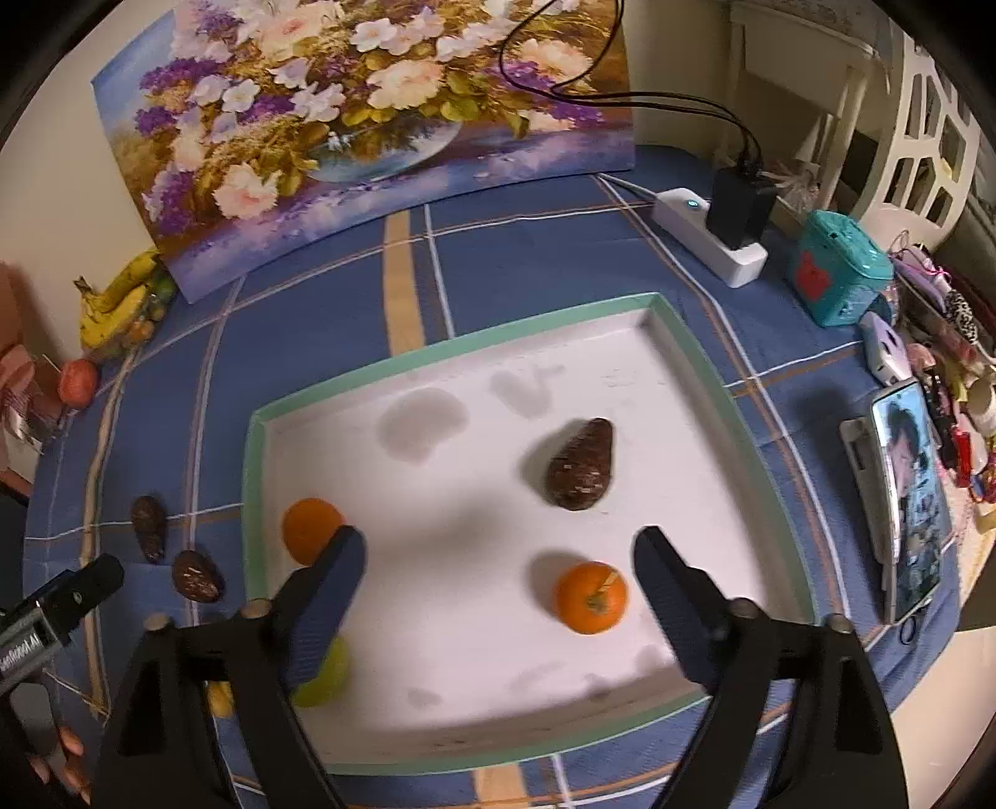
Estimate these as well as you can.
For my lab report, what is the width of the dark brown fruit near (579, 473)? [millimeters] Reply in plain English. 30 mm wide.
Who is nearer to the camera, the white tray near (434, 445) or the dark brown fruit near (579, 473)? Reply in plain English. That would be the dark brown fruit.
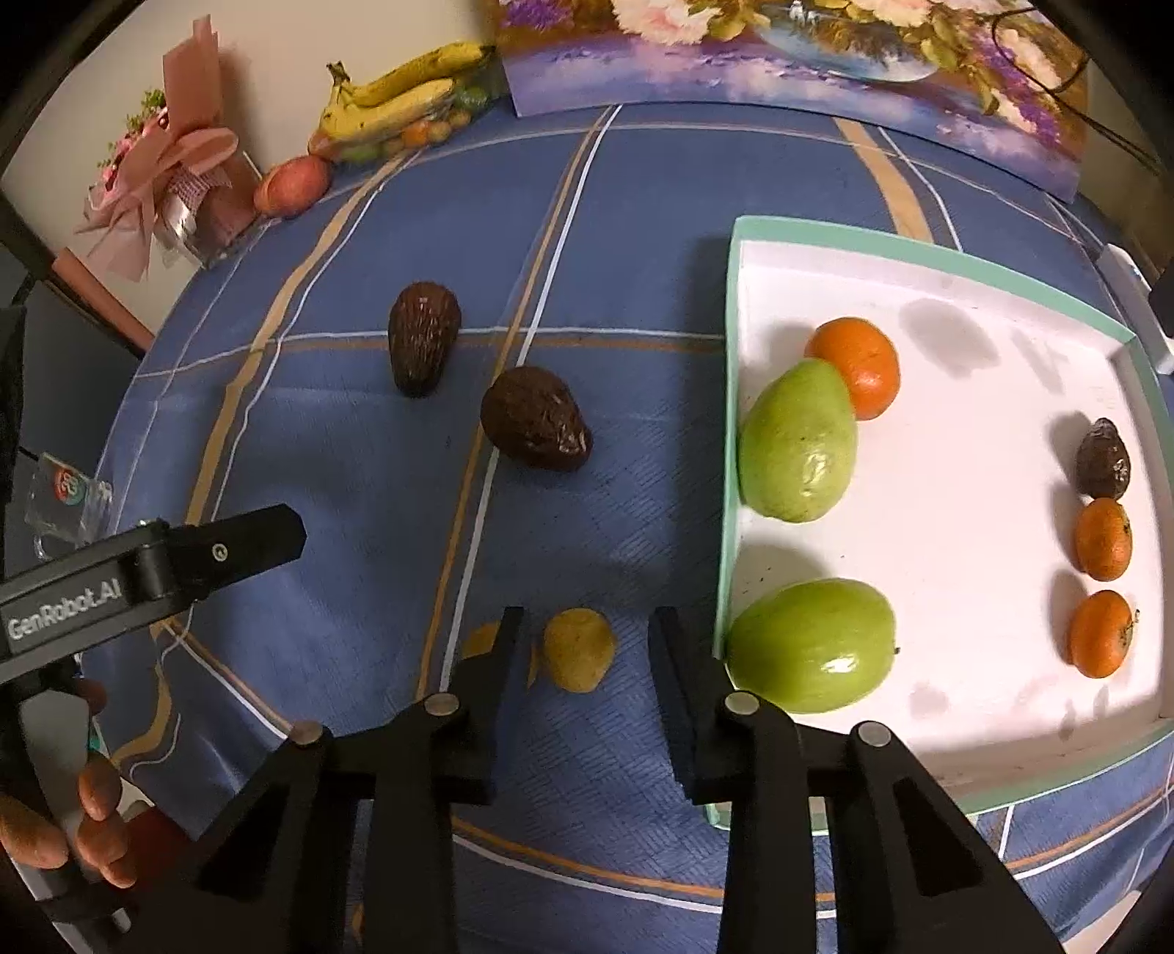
For my lab report, what is the width of the small dark fruit near (532, 419)? [millimeters] Reply in plain English. 33 mm wide.
Who is nearer to the camera, the small yellow fruit near (577, 641) or the small dark fruit near (532, 419)? Reply in plain English. That would be the small yellow fruit.
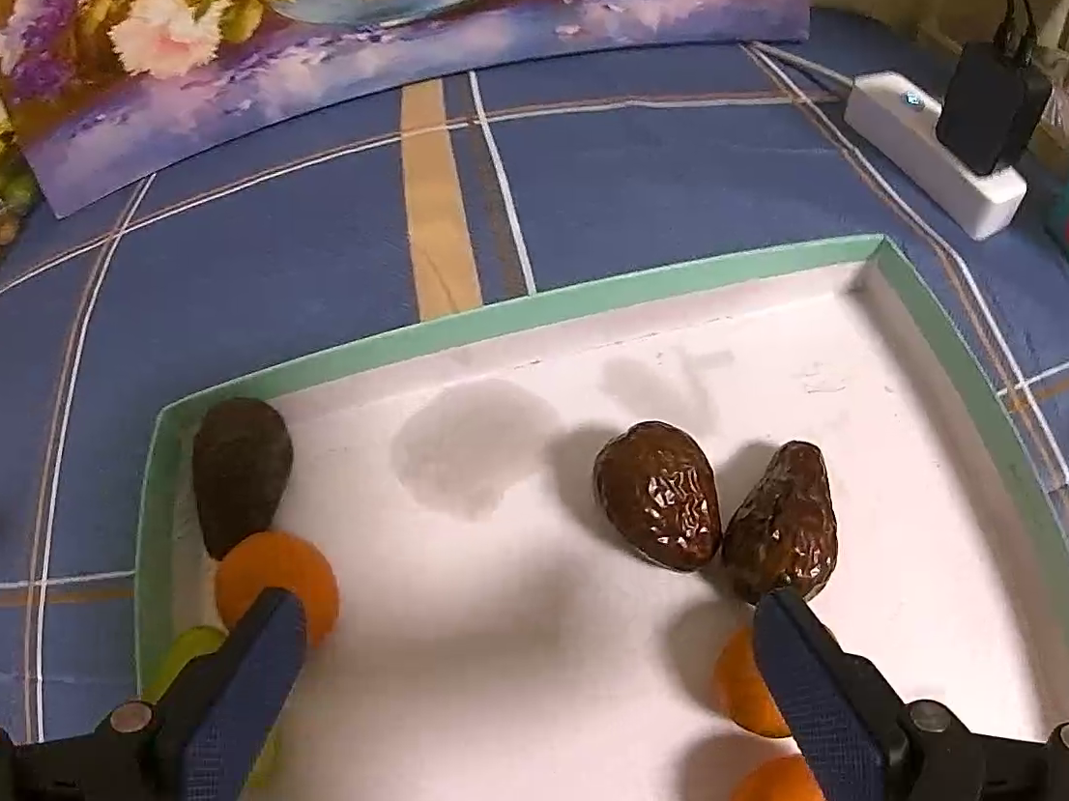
Who is nearer to the camera, the power strip near (890, 109) or the dark brown fruit near (653, 480)? Reply in plain English. That would be the dark brown fruit.
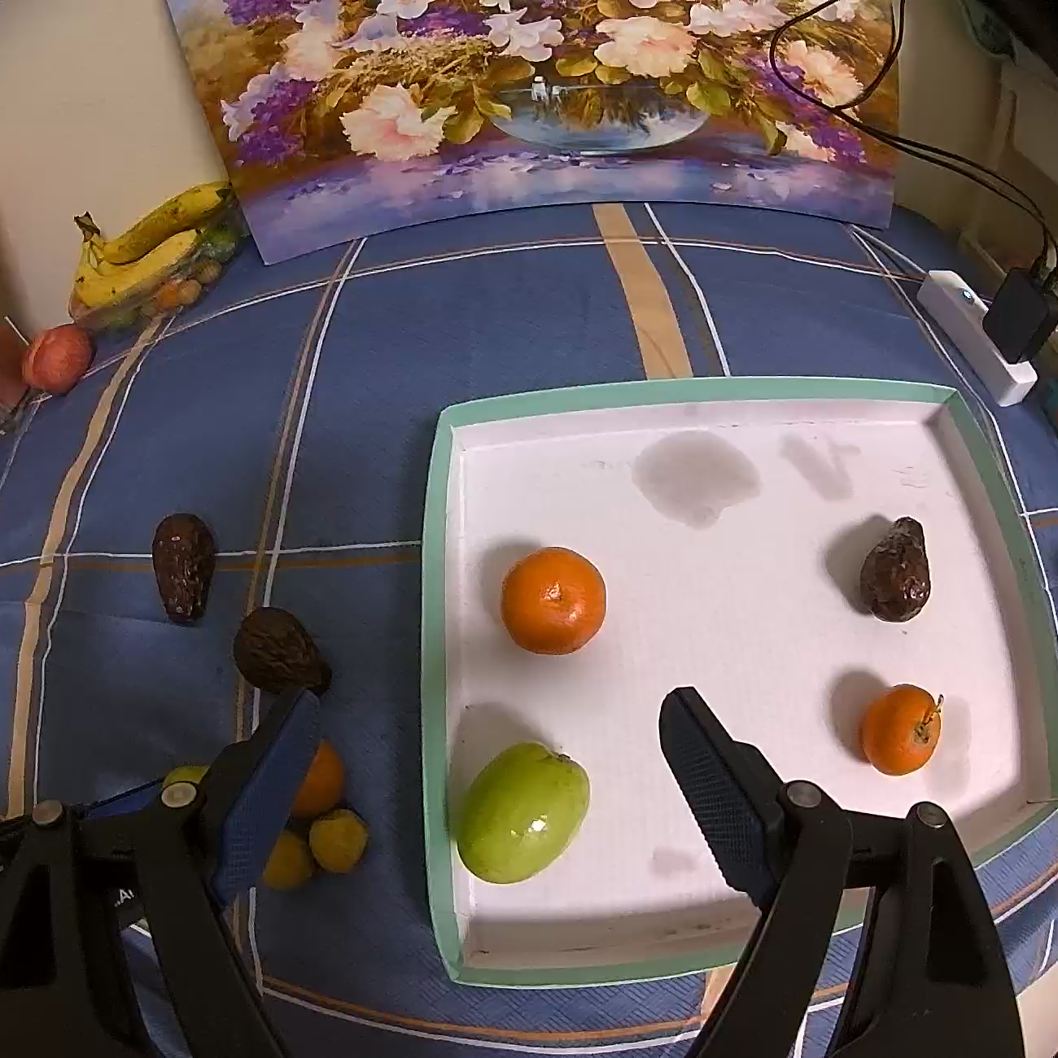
Who is nearer to the camera, the orange near (553, 592) or the flower painting near (404, 152)? Reply in plain English. That would be the orange.
